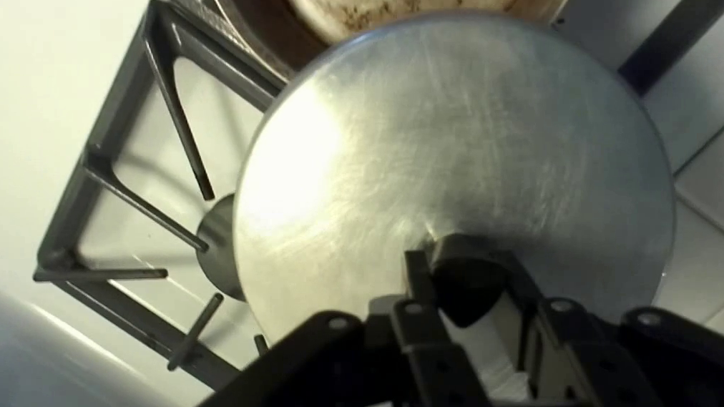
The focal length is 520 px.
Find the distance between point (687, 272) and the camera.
I'd estimate 318 mm.
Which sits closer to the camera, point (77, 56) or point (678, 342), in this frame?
It looks like point (678, 342) is nearer.
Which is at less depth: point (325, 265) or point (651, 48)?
It looks like point (325, 265) is nearer.
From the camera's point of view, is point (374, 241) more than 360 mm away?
No.
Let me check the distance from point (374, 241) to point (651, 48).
About 210 mm, straight-line.
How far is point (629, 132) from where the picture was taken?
I'd estimate 174 mm.
